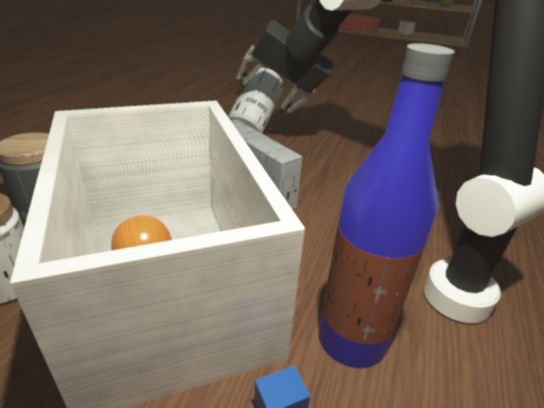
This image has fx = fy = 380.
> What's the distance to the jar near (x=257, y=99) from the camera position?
I'd estimate 0.748 m.
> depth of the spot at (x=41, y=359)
About 0.380 m.
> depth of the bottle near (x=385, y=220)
Approximately 0.290 m.
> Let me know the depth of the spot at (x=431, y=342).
0.422 m or so.
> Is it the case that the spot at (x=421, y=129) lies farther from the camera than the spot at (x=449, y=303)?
No
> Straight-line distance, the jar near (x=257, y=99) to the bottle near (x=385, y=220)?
My estimate is 0.519 m.
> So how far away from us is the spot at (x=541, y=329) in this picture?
It's roughly 0.446 m from the lens.
